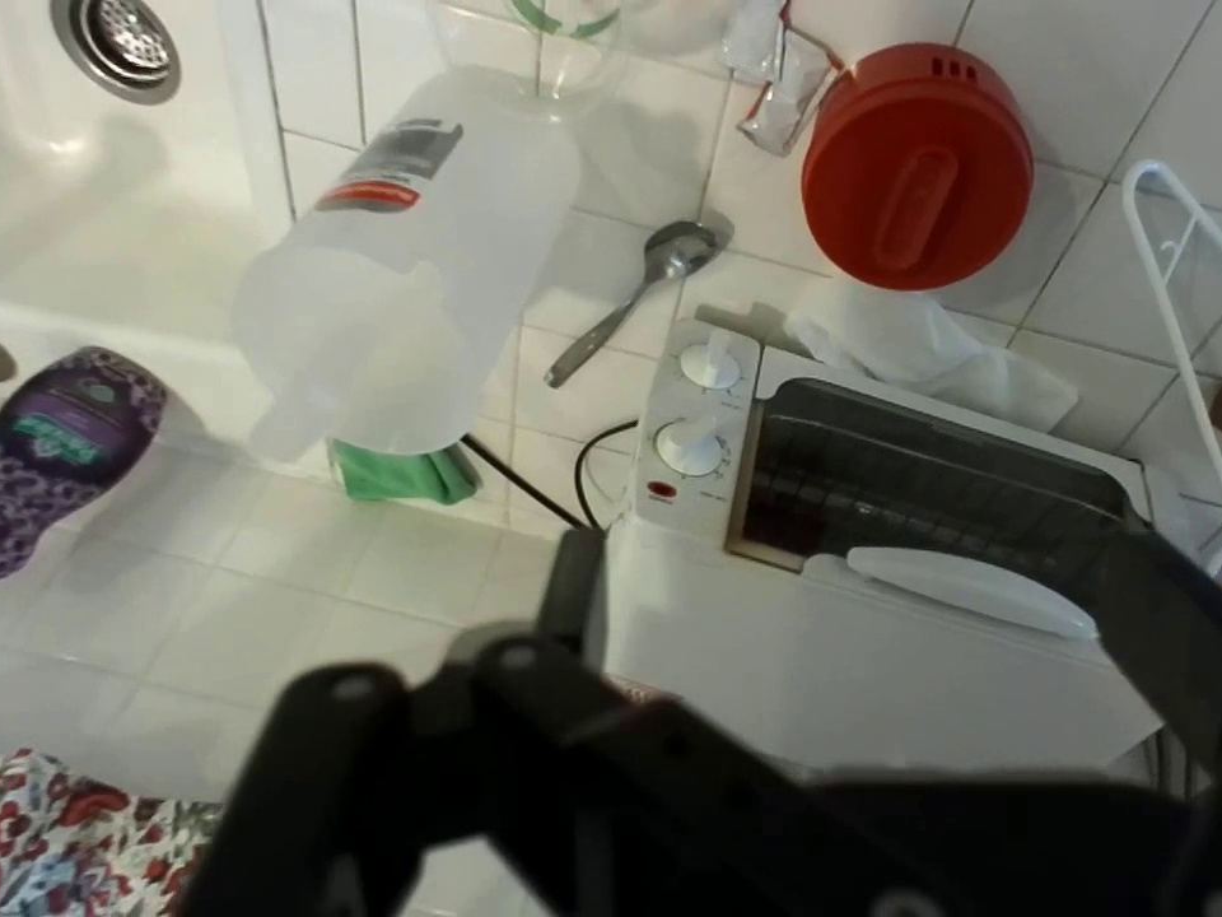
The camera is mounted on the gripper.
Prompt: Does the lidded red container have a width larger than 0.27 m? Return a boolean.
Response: False

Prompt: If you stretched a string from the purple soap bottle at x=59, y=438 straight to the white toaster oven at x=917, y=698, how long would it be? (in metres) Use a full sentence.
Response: Going straight from the purple soap bottle to the white toaster oven covers 0.677 m.

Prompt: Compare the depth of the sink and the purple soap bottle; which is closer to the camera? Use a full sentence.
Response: Between the sink and the purple soap bottle, the one closer to the camera is the purple soap bottle.

